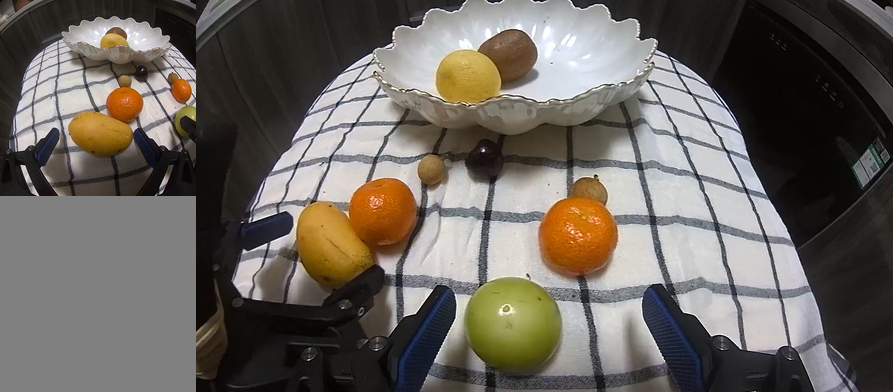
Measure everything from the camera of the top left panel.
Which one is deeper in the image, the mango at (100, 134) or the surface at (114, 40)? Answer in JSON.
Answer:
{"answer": "surface at (114, 40)"}
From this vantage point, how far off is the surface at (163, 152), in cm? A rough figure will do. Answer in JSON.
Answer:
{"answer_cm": 5}
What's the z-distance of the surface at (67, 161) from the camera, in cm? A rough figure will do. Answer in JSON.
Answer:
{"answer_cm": 10}
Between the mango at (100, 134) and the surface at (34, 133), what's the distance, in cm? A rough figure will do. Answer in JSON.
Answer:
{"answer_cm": 12}
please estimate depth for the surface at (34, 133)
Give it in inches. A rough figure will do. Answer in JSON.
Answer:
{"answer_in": 5}
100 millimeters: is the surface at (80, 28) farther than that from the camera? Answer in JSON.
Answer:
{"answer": true}
